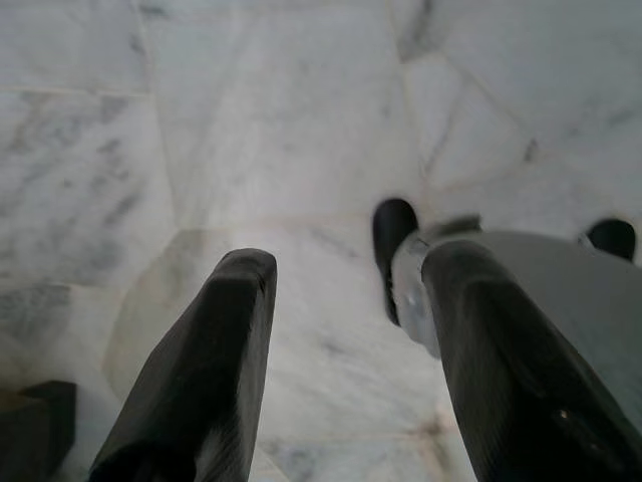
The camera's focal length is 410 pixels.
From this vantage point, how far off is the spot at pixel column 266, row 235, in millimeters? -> About 636 millimeters.
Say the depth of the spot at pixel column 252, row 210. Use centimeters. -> About 63 centimeters.
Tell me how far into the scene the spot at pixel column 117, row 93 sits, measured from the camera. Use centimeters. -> About 63 centimeters.
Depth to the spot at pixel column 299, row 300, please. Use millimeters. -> About 642 millimeters.
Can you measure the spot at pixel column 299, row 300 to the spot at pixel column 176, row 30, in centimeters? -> About 45 centimeters.
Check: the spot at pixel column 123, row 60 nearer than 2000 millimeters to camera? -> Yes.
